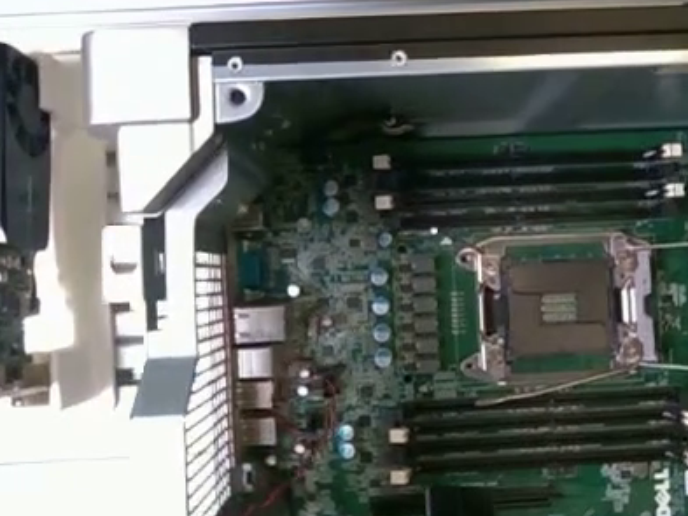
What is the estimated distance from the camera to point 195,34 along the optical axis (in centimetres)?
21.4

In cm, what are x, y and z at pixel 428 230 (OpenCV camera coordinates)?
(4.4, -1.5, 36.0)

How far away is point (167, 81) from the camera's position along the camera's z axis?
21.5 centimetres

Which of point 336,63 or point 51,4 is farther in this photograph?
point 51,4

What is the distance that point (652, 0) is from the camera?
1.209 ft

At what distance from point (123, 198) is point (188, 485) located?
0.09 m

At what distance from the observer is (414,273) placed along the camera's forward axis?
357 mm

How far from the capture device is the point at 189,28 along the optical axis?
214 millimetres

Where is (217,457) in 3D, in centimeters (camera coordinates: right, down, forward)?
(-5.4, 8.7, 30.6)

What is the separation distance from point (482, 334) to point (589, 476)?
0.09 metres

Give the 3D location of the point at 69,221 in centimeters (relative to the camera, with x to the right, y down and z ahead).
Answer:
(-14.5, -2.0, 37.8)

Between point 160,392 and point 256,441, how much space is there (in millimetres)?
138

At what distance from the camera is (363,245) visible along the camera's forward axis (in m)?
0.36

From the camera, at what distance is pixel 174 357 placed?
228 millimetres

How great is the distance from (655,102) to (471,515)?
0.23 m

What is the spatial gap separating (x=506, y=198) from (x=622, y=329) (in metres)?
0.09

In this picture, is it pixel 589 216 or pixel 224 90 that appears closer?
pixel 224 90

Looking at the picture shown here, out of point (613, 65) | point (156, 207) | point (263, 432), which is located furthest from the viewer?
point (263, 432)

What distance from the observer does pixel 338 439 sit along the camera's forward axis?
0.36m

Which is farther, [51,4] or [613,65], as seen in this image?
[51,4]

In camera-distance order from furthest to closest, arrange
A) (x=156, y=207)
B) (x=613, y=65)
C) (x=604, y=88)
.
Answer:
(x=604, y=88) > (x=156, y=207) > (x=613, y=65)

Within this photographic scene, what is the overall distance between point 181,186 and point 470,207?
0.18 metres

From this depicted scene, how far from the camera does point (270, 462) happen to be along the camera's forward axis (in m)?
0.35
